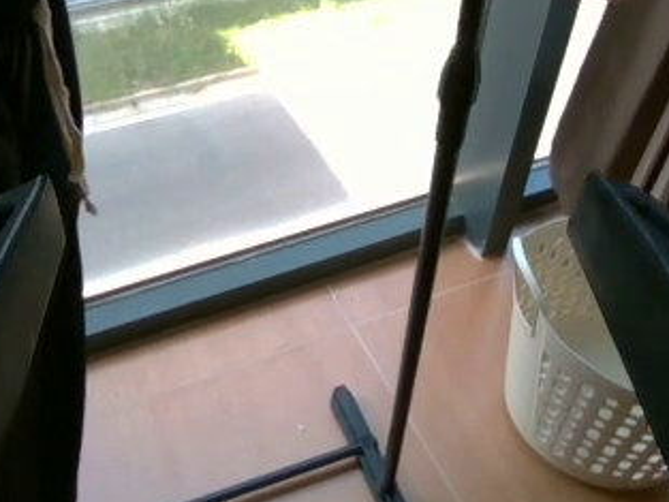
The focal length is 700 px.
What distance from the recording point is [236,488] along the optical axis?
1167 mm

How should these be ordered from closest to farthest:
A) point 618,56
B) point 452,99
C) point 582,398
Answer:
point 452,99 → point 582,398 → point 618,56

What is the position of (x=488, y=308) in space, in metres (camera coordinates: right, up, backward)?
(0.311, -0.116, -1.459)

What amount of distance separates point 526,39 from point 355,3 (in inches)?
12.35

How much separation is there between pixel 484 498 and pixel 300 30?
83.5 cm

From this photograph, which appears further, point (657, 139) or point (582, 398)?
point (657, 139)

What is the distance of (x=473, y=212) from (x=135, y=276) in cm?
71.6

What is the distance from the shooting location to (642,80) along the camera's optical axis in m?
1.292

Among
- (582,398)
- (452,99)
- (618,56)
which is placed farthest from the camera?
(618,56)

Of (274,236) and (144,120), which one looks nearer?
(144,120)

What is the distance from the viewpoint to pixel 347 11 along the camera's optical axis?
3.666 ft

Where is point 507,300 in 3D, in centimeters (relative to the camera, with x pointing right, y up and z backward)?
(35.4, -10.0, -148.1)

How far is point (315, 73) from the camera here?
118.3 cm

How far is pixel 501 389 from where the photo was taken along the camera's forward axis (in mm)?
1347

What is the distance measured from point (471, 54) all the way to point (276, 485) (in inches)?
33.65

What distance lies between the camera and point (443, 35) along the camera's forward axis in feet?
4.111

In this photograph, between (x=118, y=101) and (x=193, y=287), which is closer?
(x=118, y=101)

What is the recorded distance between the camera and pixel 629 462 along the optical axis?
1.123 m

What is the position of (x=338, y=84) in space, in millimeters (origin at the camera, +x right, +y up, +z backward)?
(6, 294, -1223)

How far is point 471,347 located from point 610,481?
0.338 meters

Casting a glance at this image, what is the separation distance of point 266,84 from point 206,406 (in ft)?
1.923

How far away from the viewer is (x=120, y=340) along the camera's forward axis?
1317mm

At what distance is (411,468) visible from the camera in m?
1.230
